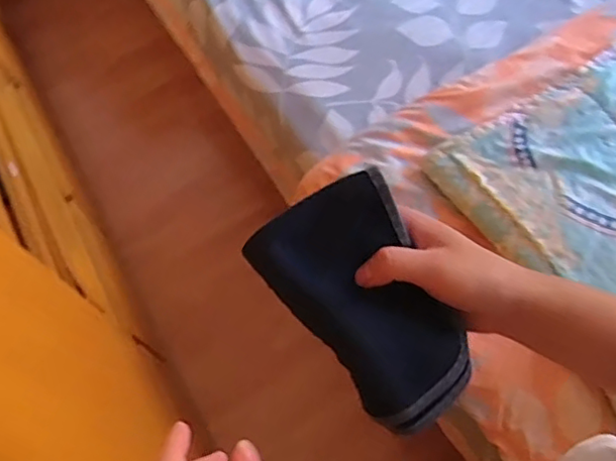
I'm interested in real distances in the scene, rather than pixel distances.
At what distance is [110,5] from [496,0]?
4.549ft

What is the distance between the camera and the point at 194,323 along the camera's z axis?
157.2cm

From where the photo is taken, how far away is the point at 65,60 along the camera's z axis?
2225 mm

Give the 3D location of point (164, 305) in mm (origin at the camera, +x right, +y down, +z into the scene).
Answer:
(-373, 194, 1580)

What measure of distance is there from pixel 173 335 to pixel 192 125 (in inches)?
28.18

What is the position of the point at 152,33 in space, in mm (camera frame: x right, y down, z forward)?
(-565, -718, 2230)

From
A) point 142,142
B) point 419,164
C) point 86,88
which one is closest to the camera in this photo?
point 419,164

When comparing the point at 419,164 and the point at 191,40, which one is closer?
the point at 419,164

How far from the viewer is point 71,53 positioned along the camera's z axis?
222.0 centimetres

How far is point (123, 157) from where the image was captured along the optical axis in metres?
1.982

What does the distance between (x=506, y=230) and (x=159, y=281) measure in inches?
37.67

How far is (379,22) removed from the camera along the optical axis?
1.314 m

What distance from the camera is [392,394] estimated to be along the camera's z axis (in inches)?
13.99

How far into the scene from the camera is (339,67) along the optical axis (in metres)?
1.277

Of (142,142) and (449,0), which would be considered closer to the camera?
(449,0)

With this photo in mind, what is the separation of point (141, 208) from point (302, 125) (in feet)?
2.502

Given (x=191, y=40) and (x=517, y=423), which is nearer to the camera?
(x=517, y=423)

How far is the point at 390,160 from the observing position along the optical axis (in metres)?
1.075

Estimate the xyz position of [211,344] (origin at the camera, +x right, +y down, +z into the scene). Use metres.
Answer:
(-0.247, 0.293, 1.562)

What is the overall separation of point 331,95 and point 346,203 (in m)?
0.907

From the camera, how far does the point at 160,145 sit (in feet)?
6.408

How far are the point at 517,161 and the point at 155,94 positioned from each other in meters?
1.449

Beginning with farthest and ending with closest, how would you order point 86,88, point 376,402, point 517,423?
point 86,88 → point 517,423 → point 376,402
